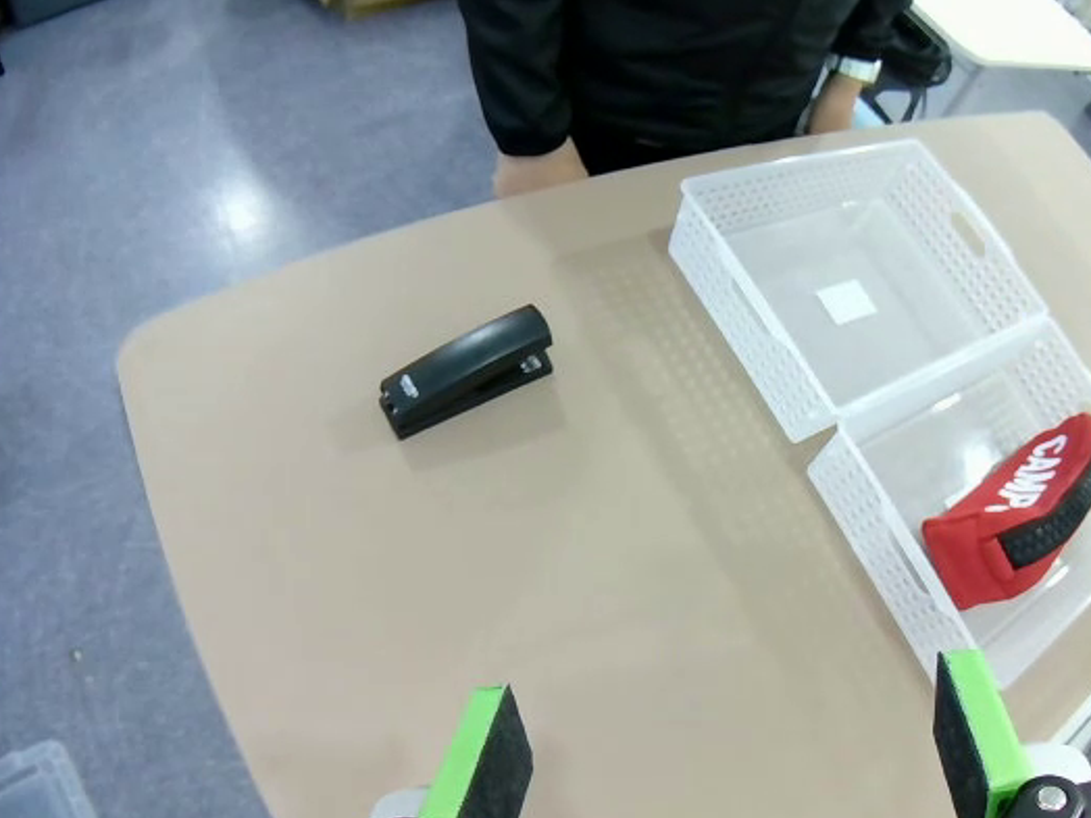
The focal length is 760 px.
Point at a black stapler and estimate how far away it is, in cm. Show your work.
Location: (500, 356)
Edges: (384, 407), (550, 334)
Size in pixels = √((550 - 384)² + (407 - 334)²) = 181 px
Physical size ≈ 11.6 cm
Distance = focal length · physical size / size in pixels = 760 · 11.6 / 181 = 48.7 cm
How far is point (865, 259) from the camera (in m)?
0.669
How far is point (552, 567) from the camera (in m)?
0.476
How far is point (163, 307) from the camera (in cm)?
136.3
